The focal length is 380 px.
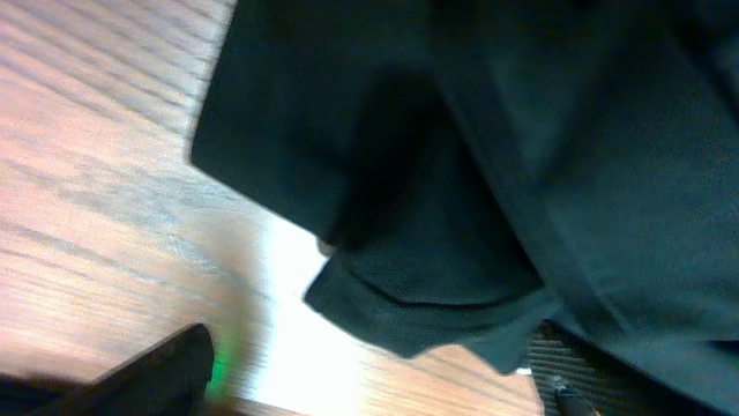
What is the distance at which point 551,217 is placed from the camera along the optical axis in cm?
12.9

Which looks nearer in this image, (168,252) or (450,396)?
(168,252)

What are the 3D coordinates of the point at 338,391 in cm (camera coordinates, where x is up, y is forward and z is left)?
(-11.3, 23.2, 2.1)

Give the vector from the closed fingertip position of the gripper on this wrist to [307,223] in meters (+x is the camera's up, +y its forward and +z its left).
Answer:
(0.028, 0.054, 0.025)

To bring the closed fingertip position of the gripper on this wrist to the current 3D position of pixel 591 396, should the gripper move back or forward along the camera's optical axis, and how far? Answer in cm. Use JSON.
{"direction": "back", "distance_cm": 2.5}

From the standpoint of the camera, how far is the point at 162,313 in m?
0.19

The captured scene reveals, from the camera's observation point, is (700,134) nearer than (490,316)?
Yes

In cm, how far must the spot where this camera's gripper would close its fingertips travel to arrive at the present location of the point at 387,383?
15.1

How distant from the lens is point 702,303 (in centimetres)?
13.8

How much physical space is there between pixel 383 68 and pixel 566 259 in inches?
3.64

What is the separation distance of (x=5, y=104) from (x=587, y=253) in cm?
20.7

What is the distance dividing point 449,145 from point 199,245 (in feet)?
0.38

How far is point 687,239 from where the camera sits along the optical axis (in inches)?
4.99

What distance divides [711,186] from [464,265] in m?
0.08

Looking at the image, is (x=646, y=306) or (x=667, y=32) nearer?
(x=667, y=32)

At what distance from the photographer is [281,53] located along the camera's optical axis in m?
0.11

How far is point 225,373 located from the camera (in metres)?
0.22

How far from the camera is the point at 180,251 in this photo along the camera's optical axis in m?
0.16

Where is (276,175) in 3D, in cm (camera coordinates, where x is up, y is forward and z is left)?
(1.2, 13.6, 3.5)

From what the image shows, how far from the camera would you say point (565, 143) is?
0.12 m

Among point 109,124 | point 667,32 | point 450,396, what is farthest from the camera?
point 450,396

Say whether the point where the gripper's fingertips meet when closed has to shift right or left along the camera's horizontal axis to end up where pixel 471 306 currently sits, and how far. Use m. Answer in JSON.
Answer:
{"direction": "right", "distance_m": 0.039}

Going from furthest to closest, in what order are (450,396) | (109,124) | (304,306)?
(450,396) → (304,306) → (109,124)

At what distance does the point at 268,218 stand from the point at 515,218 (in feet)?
0.31

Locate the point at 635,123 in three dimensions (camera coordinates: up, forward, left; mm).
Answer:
(26, 113, -80)

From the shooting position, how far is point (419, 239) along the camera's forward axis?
130mm

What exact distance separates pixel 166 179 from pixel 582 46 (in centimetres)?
14.8
